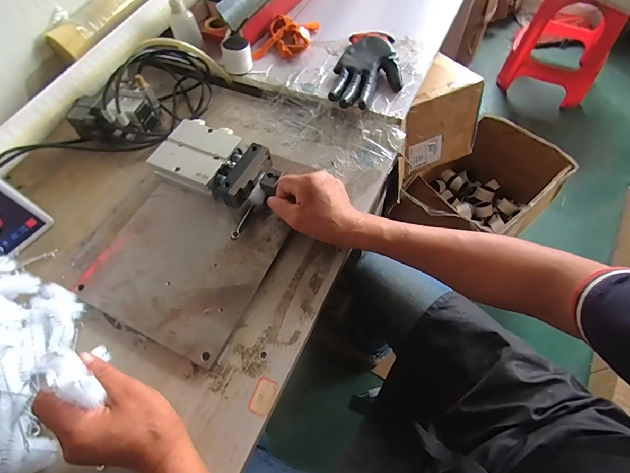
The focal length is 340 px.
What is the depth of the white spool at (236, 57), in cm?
61.9
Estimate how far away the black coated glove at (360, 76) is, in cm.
59.3
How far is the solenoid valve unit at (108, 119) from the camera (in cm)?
55.3
